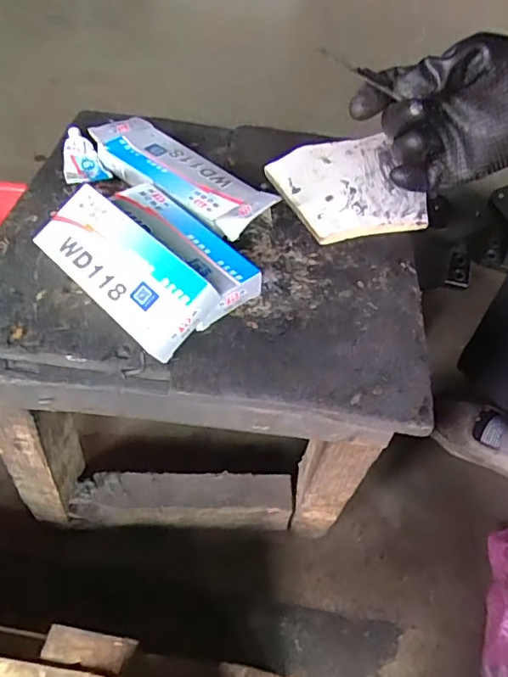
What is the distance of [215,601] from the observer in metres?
0.584

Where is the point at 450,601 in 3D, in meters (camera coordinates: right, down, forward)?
(0.229, 0.307, 0.623)

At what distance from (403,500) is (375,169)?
415mm

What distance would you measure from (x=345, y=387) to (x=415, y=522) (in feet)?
1.264

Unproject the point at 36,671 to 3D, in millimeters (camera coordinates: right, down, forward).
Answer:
(-161, 247, 396)

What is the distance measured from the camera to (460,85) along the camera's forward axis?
0.360m

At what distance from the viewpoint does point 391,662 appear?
569mm

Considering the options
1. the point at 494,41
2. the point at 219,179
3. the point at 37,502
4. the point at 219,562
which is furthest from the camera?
the point at 219,562

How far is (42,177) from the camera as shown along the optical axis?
520mm

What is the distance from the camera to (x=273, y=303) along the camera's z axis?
0.431 metres

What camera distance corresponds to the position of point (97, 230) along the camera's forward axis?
1.338 ft

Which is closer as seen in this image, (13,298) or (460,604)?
(13,298)

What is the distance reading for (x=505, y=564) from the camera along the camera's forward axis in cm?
59.8

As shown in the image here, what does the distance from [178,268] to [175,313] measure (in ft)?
0.106

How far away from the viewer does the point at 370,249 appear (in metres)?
0.484

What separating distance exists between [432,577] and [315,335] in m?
0.404

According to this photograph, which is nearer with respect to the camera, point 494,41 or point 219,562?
point 494,41

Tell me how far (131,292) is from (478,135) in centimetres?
26.7

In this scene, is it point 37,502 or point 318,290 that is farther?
point 37,502

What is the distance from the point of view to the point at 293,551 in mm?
624

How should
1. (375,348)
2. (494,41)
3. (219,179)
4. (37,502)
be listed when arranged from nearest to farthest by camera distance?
(494,41)
(375,348)
(219,179)
(37,502)

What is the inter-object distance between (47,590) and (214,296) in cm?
42.3

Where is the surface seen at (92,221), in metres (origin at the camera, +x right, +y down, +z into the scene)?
(-0.124, -0.089, 0.410)
